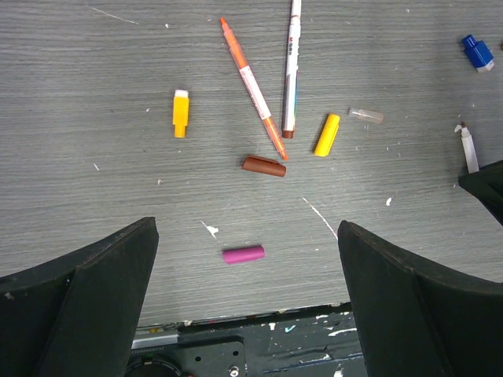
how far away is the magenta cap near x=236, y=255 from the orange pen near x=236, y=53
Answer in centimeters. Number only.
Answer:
18.9
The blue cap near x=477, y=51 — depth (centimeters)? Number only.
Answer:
29.6
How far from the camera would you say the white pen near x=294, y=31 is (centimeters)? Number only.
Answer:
27.1
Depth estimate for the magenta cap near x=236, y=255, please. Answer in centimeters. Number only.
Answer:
30.5
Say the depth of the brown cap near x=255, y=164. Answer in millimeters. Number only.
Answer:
287
